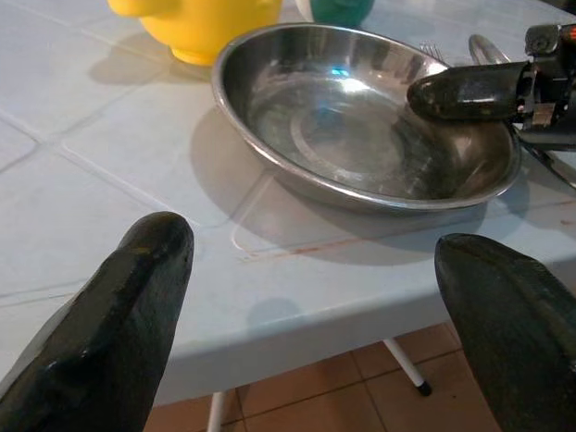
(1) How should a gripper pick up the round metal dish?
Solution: Pinch it firmly by the rim and keep it level, since the smooth metal could slip.
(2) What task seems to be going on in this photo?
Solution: Handling tableware on a table
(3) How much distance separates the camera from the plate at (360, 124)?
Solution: 24.1 cm
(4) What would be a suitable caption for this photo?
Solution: Dark robot grippers reach around a shiny metal dish on a white table.
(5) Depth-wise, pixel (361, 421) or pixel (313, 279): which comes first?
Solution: Pixel (313, 279)
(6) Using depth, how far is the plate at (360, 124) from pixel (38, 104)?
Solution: 18.8 cm
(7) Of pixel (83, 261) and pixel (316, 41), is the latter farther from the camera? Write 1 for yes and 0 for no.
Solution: 1
